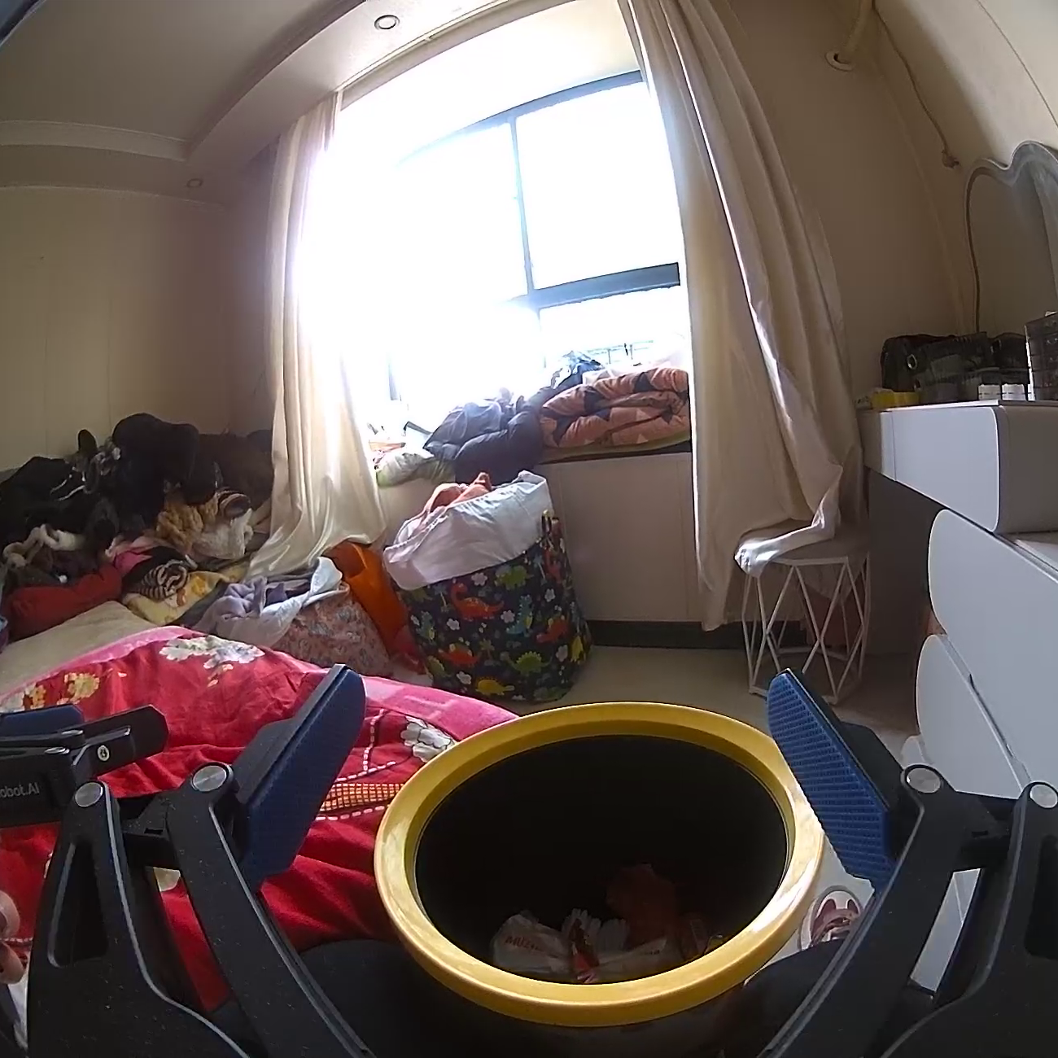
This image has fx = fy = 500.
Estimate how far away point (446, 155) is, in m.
2.244
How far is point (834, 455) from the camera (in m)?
1.095
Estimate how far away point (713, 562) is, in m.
1.304
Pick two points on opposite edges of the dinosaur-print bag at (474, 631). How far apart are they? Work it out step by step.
Actual size ≈ 49.1 cm
Edges: (420, 649), (575, 598)
Size in pixels = √((575 - 420)² + (649 - 598)²) = 163 px
